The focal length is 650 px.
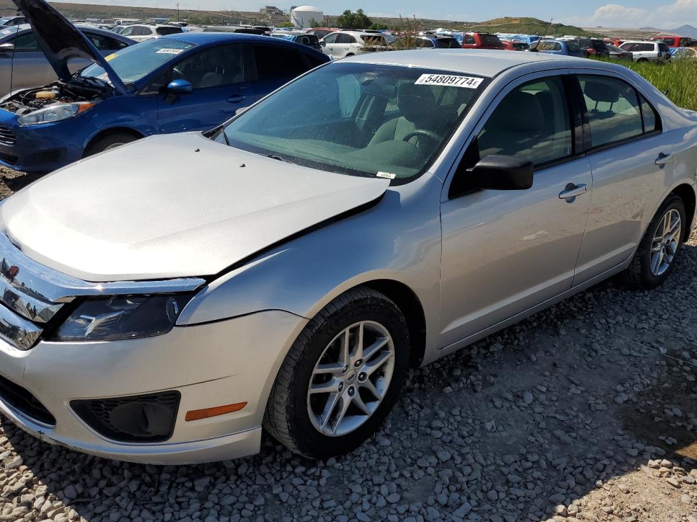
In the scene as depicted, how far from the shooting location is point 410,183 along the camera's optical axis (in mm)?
2934

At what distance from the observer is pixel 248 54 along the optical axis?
22.8 ft

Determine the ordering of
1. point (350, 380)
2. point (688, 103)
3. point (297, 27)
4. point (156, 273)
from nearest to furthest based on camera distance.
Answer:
1. point (156, 273)
2. point (350, 380)
3. point (688, 103)
4. point (297, 27)

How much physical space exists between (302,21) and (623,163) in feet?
168

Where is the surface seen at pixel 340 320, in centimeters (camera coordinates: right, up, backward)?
(-3, -23, -256)

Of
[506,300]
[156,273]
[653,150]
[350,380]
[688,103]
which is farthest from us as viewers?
[688,103]

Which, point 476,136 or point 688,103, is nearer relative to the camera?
point 476,136

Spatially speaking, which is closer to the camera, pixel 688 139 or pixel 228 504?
pixel 228 504

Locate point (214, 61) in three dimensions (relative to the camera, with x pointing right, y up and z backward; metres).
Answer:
(-1.42, 2.11, -6.77)

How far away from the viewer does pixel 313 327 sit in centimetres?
248

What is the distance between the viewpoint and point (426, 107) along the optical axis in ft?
10.9

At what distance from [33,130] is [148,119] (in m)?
1.04

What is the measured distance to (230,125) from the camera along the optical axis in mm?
3878

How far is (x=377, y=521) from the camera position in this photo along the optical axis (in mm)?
2547

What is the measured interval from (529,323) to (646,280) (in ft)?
3.59

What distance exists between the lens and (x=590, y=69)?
13.1ft

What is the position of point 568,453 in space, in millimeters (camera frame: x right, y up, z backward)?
(1021, -894, -3031)

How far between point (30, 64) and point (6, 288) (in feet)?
33.0

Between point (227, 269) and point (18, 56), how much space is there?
418 inches

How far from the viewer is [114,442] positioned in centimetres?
233

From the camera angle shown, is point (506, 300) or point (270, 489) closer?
point (270, 489)

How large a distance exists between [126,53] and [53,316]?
5.51 metres

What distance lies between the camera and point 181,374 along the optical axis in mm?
2258
